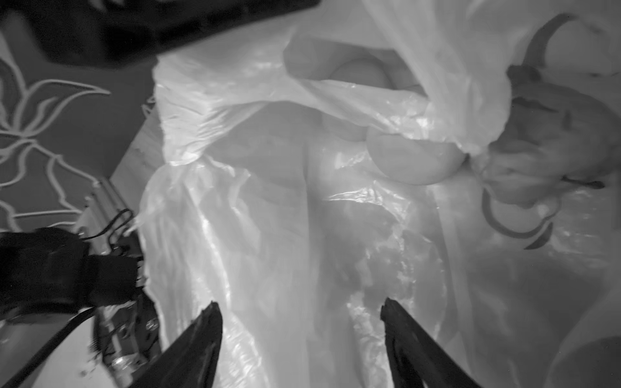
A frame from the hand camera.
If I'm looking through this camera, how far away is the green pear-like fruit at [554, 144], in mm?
About 127 mm from the camera.

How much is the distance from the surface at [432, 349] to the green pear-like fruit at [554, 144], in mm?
Around 142 mm.

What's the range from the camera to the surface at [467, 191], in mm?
The depth is 180 mm.

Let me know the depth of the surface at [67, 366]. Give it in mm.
Close to 340 mm.

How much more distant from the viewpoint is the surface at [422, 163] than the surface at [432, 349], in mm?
By about 103 mm.

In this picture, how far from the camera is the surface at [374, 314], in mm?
The surface at [374, 314] sits about 185 mm away.

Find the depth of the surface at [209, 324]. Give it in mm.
The camera is 82 mm from the surface at [209, 324].

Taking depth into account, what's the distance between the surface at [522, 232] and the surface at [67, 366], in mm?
Approximately 603 mm.

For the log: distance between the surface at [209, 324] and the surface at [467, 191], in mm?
They're about 203 mm apart.

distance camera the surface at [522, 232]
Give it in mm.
Estimated at 158 mm.

